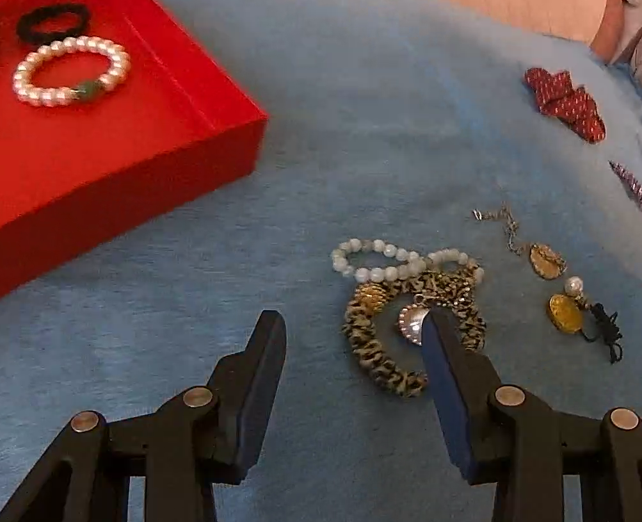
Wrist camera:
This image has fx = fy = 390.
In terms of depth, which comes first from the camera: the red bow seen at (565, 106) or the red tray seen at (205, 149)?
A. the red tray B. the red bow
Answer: A. the red tray
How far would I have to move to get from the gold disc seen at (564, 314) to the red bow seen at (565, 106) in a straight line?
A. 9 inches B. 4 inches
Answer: A. 9 inches
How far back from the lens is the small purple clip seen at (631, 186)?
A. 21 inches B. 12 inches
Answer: B. 12 inches
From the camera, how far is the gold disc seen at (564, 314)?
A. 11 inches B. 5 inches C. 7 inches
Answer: C. 7 inches
